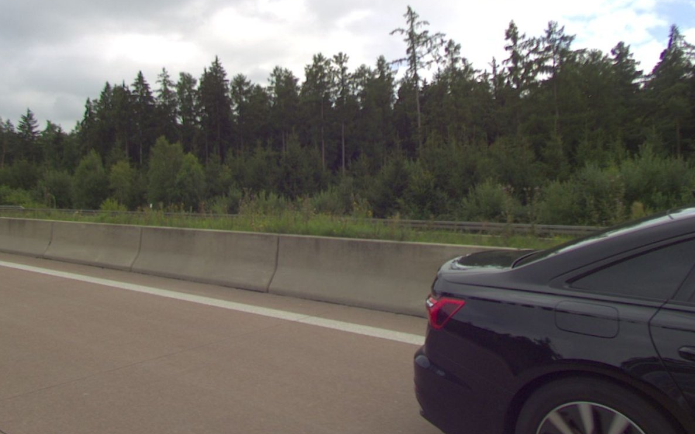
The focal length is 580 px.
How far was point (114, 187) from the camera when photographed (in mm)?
73084

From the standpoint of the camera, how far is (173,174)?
210 feet

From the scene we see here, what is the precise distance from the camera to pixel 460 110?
7215cm

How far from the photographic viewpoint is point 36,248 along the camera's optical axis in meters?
12.8

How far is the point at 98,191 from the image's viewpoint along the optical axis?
74.1 metres

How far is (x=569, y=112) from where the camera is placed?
79505mm

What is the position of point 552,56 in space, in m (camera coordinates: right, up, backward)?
(27.30, 21.01, -79.61)

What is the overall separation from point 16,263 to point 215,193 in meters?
52.5

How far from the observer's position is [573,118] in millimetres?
77912

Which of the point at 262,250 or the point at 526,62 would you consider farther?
the point at 526,62

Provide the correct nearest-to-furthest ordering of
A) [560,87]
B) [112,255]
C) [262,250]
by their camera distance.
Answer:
[262,250] < [112,255] < [560,87]

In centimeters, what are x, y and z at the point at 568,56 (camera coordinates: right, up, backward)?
(2823, 2005, -7636)

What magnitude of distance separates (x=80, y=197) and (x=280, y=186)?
31700 millimetres

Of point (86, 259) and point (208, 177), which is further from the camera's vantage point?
point (208, 177)

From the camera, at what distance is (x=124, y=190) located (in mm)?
73340

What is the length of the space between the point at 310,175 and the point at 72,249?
161 ft

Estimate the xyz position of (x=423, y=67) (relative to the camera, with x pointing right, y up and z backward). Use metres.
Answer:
(9.76, 18.76, -75.19)

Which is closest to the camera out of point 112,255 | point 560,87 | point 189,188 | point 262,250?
point 262,250

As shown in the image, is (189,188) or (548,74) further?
(548,74)

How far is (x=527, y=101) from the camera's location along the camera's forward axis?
7957 cm

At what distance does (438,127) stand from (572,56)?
19.3 meters

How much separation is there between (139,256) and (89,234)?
75.2 inches

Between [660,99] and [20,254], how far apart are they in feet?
286
